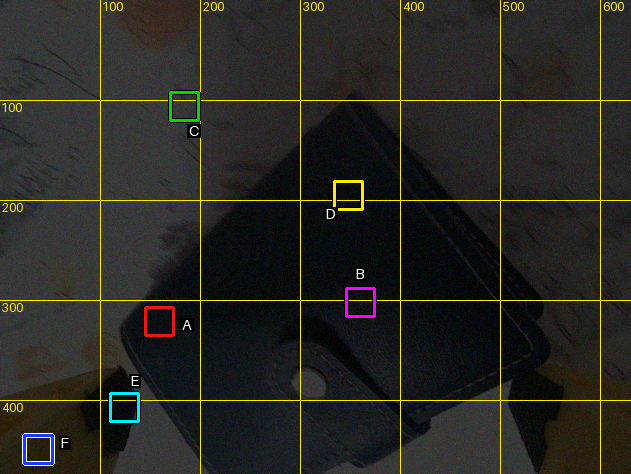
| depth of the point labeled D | 89 millimetres |
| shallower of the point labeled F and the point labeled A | the point labeled F |
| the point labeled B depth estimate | 91 millimetres |
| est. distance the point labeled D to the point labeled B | 25 millimetres |
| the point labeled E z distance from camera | 90 millimetres |
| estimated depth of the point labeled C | 126 millimetres |
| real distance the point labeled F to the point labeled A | 54 millimetres |
